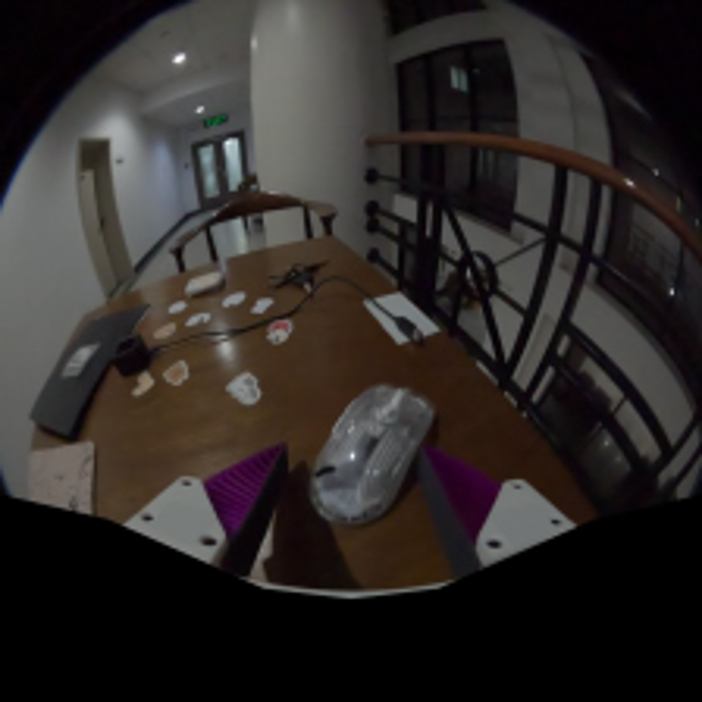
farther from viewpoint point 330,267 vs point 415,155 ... point 415,155
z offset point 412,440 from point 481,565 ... 13.8 centimeters
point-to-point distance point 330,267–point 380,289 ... 12.0 centimeters
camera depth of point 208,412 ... 23.9 centimeters
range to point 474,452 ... 19.9 centimeters
